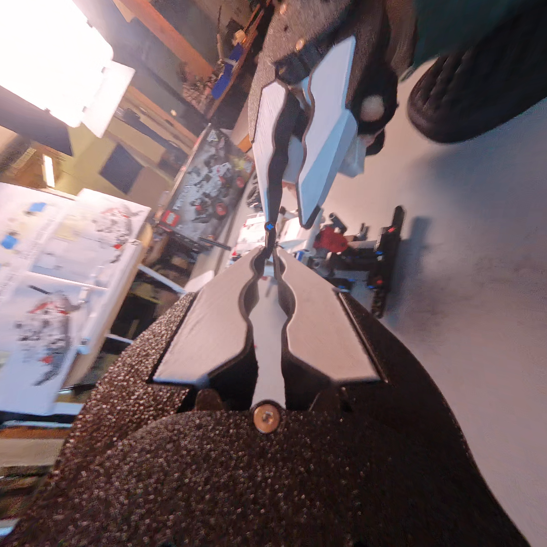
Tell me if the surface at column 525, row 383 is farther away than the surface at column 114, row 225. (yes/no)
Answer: No
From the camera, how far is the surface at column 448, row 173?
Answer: Around 7.8 inches
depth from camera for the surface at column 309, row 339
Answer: Around 3.0 inches
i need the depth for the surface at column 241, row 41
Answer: Around 126.8 inches
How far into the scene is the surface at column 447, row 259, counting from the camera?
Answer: Around 6.7 inches
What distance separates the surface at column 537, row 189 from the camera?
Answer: Around 5.8 inches
